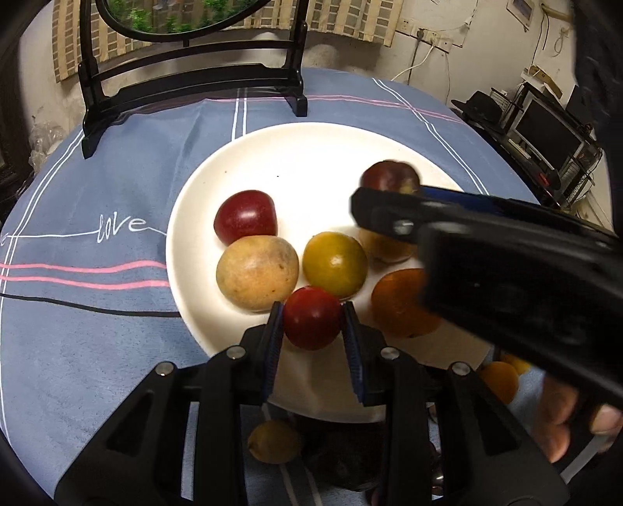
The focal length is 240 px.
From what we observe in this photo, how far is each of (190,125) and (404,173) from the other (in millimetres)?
280

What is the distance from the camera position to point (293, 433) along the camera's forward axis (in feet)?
0.30

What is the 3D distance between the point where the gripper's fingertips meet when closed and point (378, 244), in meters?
0.06

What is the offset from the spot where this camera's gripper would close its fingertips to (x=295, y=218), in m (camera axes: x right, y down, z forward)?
(-0.012, -0.056, 0.054)

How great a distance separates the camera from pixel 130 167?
19.6cm

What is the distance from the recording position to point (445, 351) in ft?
0.41

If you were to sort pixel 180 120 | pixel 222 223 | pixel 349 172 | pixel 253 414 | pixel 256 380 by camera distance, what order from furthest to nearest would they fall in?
pixel 180 120 > pixel 349 172 > pixel 222 223 > pixel 253 414 > pixel 256 380

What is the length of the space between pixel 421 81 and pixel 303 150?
3.715ft

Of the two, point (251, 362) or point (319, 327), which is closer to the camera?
point (251, 362)

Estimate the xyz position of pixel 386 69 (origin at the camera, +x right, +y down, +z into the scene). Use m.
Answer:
(0.344, -0.814, 0.840)

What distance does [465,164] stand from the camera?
0.957ft

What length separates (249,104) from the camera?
0.32m

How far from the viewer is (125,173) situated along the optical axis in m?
0.19

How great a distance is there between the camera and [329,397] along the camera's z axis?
100 millimetres

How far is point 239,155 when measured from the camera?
190 millimetres

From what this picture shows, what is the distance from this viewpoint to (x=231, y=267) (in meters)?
0.11

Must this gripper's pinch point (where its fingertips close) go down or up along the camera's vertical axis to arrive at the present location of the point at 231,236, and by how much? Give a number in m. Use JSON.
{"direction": "up", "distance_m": 0.041}

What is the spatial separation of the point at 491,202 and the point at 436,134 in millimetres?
314

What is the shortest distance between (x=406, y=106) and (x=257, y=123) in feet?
0.95

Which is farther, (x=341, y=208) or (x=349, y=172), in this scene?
(x=349, y=172)

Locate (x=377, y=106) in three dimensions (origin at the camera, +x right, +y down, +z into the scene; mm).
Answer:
(114, -242, 352)

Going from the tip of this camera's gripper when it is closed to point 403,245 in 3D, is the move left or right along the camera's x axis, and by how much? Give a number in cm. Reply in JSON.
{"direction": "right", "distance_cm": 6.0}

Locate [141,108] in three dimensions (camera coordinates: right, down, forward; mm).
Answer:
(-296, -242, 285)

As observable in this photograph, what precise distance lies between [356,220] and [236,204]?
7.2cm

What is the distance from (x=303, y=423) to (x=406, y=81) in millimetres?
1266

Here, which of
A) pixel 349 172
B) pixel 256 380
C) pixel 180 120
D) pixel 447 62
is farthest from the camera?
pixel 447 62

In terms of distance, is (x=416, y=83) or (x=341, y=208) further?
(x=416, y=83)
